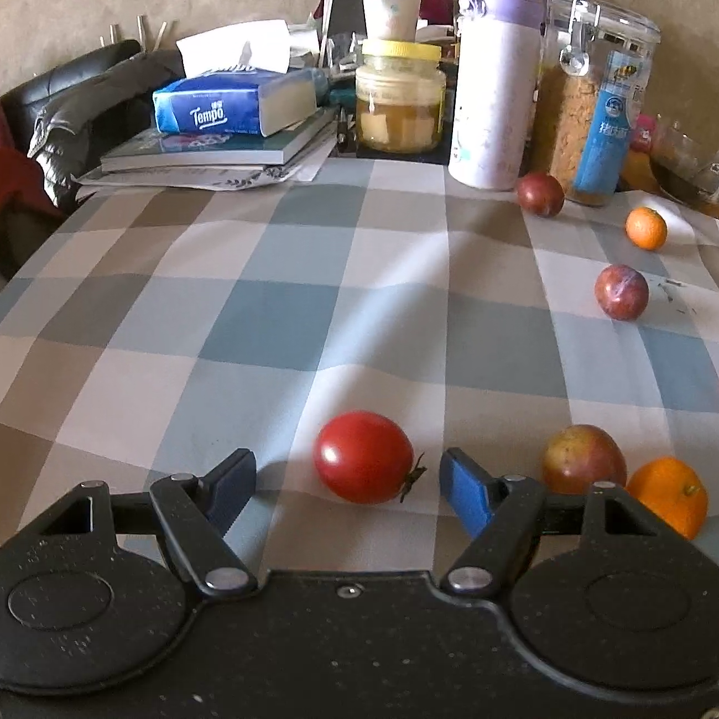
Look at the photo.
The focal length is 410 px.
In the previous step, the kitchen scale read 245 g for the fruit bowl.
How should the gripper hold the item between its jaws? Gently, to avoid bruising it
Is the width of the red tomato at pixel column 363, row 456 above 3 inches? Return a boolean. false
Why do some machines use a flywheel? A flywheel stores rotational energy and helps keep the machine's speed steady.
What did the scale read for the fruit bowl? 245 g
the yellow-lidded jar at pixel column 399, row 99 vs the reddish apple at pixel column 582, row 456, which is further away yellow-lidded jar
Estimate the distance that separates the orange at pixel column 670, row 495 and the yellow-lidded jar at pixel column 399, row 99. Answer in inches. 14
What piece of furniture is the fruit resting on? Table
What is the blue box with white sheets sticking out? A pack of tissues
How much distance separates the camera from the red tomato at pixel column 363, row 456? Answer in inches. 5
